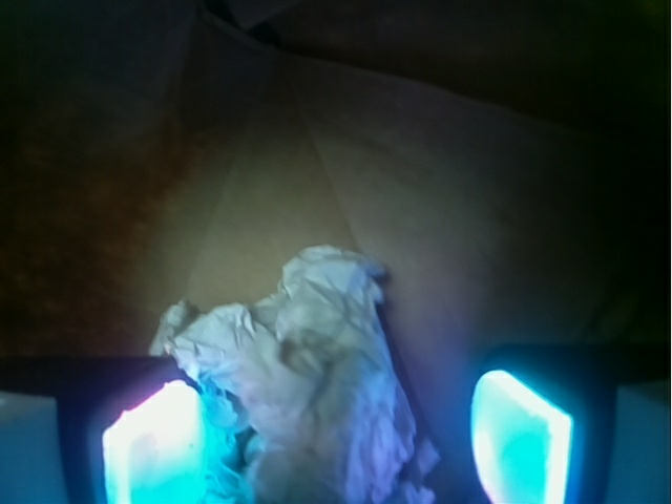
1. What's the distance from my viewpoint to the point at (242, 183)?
The depth is 3.4 in.
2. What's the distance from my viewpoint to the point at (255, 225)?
The depth is 3.4 in.
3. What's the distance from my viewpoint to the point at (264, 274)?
The depth is 3.4 in.
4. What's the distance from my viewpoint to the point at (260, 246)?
The depth is 3.4 in.
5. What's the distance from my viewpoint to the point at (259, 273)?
The depth is 3.4 in.
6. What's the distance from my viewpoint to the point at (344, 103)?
The depth is 3.2 in.
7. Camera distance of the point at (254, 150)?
That's 3.4 in.
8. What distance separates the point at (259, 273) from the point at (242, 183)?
Close to 0.9 in.
